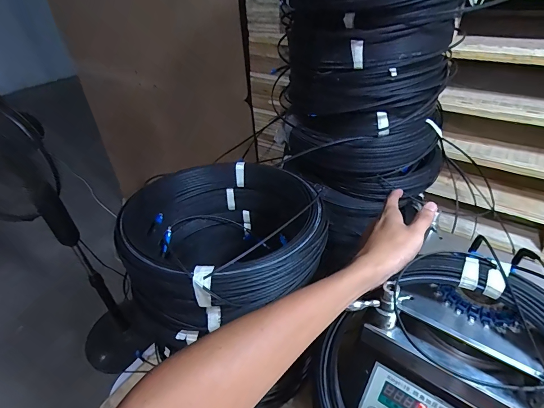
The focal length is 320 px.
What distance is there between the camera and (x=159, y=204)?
1.847ft

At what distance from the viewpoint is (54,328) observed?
1.735 m

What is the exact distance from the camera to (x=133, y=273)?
43.2 cm

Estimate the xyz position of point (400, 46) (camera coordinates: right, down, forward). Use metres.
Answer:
(0.208, -0.257, 0.530)

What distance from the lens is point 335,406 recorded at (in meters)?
0.421

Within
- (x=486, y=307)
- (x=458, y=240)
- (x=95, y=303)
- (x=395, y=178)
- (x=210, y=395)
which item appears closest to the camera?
(x=210, y=395)

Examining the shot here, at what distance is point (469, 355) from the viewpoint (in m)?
0.385

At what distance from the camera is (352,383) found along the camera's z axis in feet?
1.470

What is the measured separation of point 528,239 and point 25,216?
148.4cm

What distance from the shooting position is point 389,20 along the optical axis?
517 millimetres

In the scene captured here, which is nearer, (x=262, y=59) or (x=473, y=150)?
(x=473, y=150)

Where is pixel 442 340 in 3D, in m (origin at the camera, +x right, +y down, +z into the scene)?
(0.211, 0.168, 0.403)

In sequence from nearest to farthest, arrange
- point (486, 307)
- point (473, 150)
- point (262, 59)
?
point (486, 307) → point (473, 150) → point (262, 59)

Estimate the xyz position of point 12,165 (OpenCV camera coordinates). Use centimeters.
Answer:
(-67.0, -9.8, 83.4)

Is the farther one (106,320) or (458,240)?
(106,320)

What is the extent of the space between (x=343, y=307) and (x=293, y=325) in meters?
0.072

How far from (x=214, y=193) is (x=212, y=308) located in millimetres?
285

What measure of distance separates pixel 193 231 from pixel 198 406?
427 millimetres

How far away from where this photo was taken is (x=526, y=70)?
902 millimetres

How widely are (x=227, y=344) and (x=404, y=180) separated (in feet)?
1.692

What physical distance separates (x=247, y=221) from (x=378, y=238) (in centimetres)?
33.6

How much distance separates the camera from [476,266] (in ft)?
1.212

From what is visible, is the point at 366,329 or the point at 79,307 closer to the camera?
the point at 366,329
